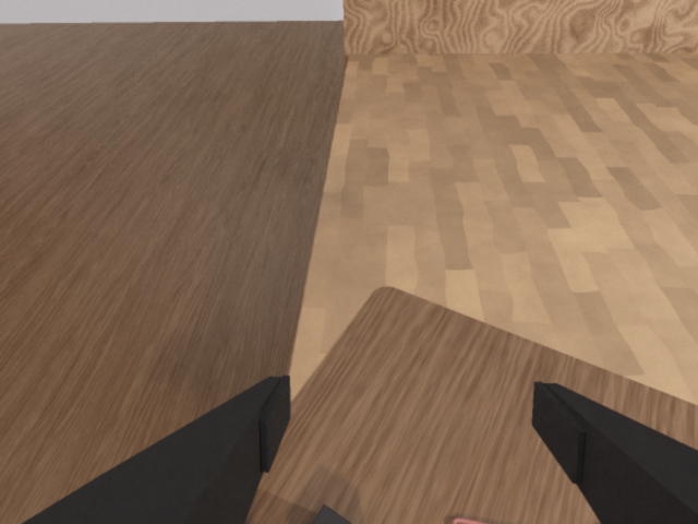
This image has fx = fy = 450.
<question>Could you estimate how far the spot at pixel column 677, row 401 is from the camera (cm)? Answer in a sentence.</question>
<answer>The distance from the camera to the spot at pixel column 677, row 401 is 39.6 cm.</answer>
<question>Could you estimate how far the spot at pixel column 591, row 96 is from the camera (cm)? Answer in a sentence.</question>
<answer>The distance from the camera to the spot at pixel column 591, row 96 is 88.4 cm.</answer>
<question>Could you estimate how far the spot at pixel column 201, row 346 is from the camera (cm)? Answer in a sentence.</question>
<answer>The distance from the camera to the spot at pixel column 201, row 346 is 136.0 cm.</answer>
<question>Could you estimate how far the spot at pixel column 597, row 195 is from the camera (cm)? Answer in a sentence.</question>
<answer>The distance from the camera to the spot at pixel column 597, row 195 is 63.3 cm.</answer>
<question>Could you estimate how far the spot at pixel column 107, row 429 is from the camera (cm)? Answer in a sentence.</question>
<answer>The distance from the camera to the spot at pixel column 107, row 429 is 116.9 cm.</answer>
<question>Could you estimate how far the spot at pixel column 274, row 122 is from the camera (cm)? Answer in a sentence.</question>
<answer>The distance from the camera to the spot at pixel column 274, row 122 is 249.0 cm.</answer>
<question>Would you say the spot at pixel column 127, row 183 sits under 100 cm away from the camera? Reply YES or NO.</question>
<answer>NO</answer>
<question>In three-dimensional space, how far apart are the spot at pixel column 597, row 195 and the spot at pixel column 201, row 346 (cm)? Answer in a sentence.</question>
<answer>The distance separating the spot at pixel column 597, row 195 and the spot at pixel column 201, row 346 is roughly 113.9 cm.</answer>
